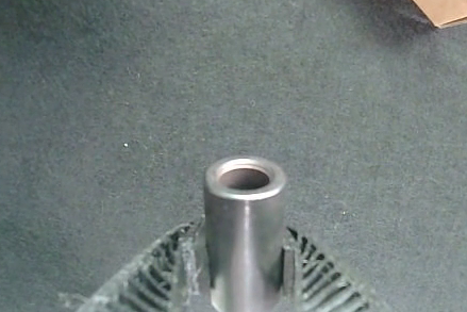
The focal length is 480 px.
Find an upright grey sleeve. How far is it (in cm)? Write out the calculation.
Location: (244, 232)
Edge pixels: (205, 237), (283, 237)
Span in pixels = 283 − 205 = 78 px
True span ≈ 1.9 cm
Distance = focal length × true span ÷ span in pixels = 480 × 1.9 ÷ 78 = 11.7 cm
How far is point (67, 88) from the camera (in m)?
0.213
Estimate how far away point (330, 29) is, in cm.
23.7
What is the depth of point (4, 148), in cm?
20.9
